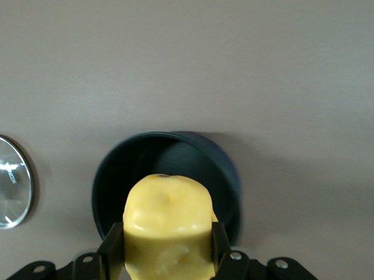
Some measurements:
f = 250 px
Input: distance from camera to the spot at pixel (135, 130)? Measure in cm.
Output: ~35.6 centimeters
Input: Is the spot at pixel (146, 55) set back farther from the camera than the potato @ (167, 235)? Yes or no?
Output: yes
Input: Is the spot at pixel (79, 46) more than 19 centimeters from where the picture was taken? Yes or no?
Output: yes
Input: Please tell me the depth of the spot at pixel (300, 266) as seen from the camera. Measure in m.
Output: ~0.105 meters
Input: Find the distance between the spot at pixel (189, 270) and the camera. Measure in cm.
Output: ~14.1 centimeters
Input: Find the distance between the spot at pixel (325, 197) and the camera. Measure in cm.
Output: ~29.6 centimeters
